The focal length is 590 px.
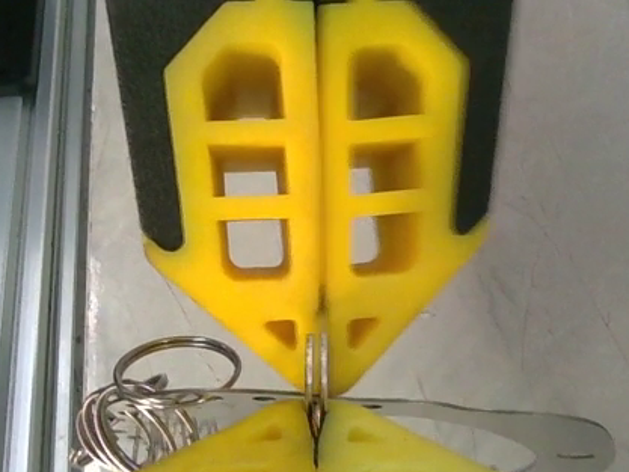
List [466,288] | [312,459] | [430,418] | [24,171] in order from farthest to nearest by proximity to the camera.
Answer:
[24,171] > [466,288] > [430,418] > [312,459]

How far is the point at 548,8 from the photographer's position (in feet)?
1.246

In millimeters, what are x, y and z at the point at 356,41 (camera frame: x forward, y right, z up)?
(78, 6, 26)

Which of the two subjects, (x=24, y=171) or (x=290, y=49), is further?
(x=24, y=171)

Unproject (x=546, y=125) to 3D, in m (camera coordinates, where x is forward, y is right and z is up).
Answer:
(0.342, 0.134, 0.064)

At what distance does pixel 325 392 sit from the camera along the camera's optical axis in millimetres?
94

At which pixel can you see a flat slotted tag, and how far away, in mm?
(539, 441), 269 mm

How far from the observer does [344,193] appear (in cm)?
8.5

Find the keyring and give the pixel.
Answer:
[154,400]

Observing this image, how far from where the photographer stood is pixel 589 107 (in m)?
0.348

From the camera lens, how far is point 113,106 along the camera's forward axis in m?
0.338

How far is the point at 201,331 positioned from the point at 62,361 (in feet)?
0.219

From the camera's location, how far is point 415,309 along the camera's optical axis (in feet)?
0.309

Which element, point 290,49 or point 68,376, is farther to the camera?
point 68,376

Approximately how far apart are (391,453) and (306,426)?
13 millimetres

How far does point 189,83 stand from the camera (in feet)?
0.253

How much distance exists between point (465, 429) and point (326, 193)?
0.220m

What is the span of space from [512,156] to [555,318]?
9.4 centimetres

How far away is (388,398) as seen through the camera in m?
0.276
